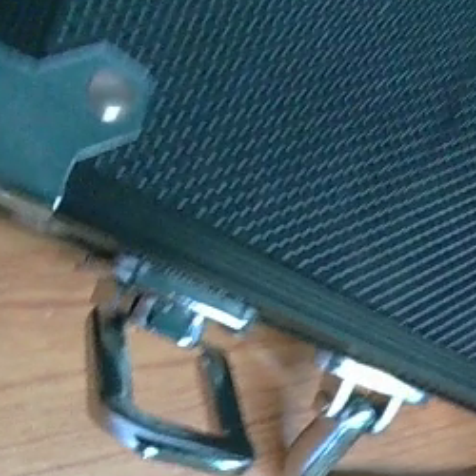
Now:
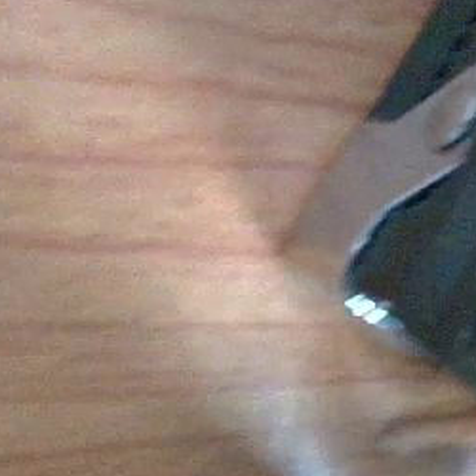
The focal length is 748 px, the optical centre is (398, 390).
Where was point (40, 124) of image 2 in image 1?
out of view
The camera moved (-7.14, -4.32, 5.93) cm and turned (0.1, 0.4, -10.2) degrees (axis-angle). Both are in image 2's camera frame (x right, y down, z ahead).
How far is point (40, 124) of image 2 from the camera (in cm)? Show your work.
In image 1: out of view, so can't triangulate
Depth by eye ≈ 5.7 cm
